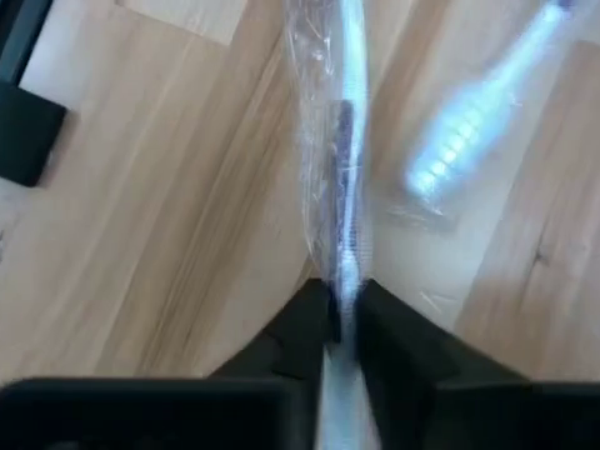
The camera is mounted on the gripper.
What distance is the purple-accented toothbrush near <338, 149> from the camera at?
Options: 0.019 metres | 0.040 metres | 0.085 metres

0.085 metres

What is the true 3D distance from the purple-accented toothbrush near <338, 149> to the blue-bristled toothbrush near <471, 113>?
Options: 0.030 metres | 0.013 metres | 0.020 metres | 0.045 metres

0.030 metres

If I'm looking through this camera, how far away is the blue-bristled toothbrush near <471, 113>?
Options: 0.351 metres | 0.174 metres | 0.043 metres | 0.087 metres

0.087 metres

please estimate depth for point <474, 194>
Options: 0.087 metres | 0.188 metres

0.087 metres

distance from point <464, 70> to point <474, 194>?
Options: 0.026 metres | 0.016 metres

0.026 metres

